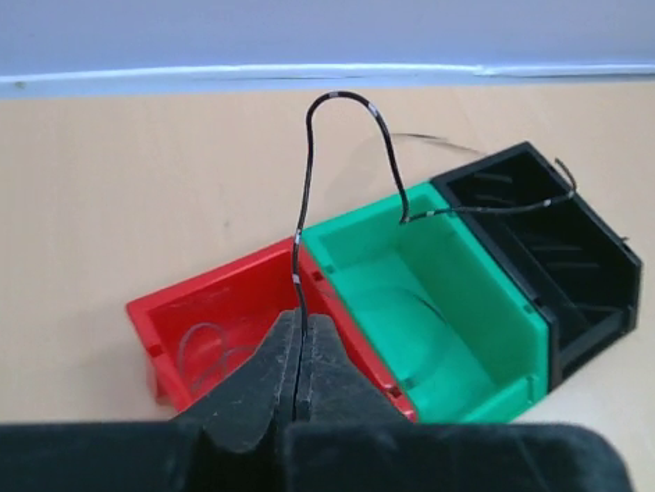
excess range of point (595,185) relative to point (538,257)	4.3 inches
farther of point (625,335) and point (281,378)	Point (625,335)
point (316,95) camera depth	22.5 inches
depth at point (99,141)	18.8 inches
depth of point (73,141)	18.6 inches
